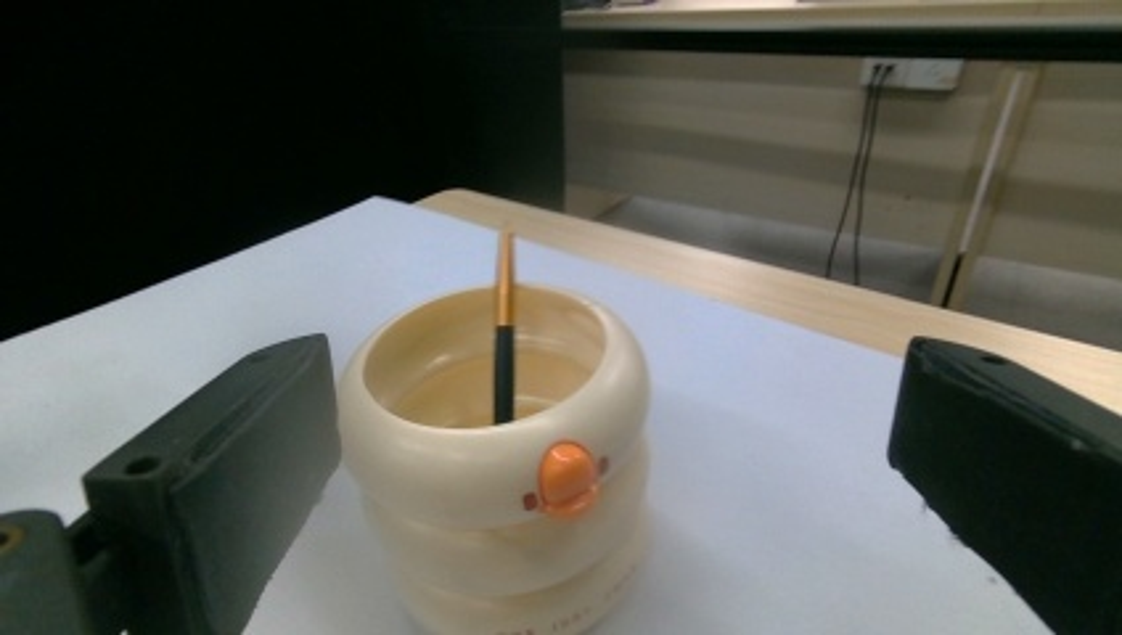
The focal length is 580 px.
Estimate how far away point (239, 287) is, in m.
0.455
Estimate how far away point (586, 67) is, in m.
1.622
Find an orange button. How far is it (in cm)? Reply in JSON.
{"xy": [567, 474], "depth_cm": 15.0}
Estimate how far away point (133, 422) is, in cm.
32.1
